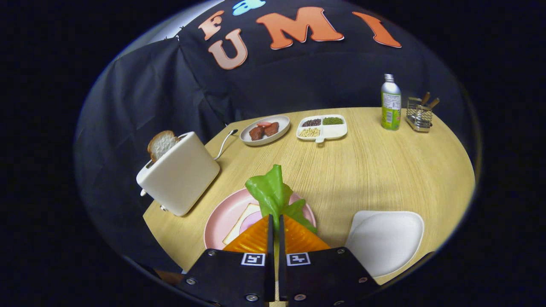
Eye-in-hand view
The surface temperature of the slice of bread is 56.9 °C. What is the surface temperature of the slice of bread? 56.9 °C
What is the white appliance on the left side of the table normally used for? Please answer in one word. Toasting
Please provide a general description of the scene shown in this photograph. A gripper with orange fingers is holding a green lettuce leaf above a pink plate on a light wooden table. Around it are a white appliance with a slice of bread in it, a dish of reddish-brown food, a divided tray of small foods, a green and white can or bottle, a wire holder and an empty white plate. Dark fabric hangs behind the table, with large colored letters on it.
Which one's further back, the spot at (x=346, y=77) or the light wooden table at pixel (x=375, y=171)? spot at (x=346, y=77)
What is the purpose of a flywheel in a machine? A flywheel stores rotational energy and helps to keep a machine's speed steady.
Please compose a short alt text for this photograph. A gripper holds a lettuce leaf over a pink plate on a table set with various foods.
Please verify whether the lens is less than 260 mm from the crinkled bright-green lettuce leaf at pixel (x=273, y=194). Yes
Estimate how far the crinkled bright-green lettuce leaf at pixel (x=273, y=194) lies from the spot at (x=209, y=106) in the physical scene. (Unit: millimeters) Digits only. 1122
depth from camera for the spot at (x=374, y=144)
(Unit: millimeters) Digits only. 288
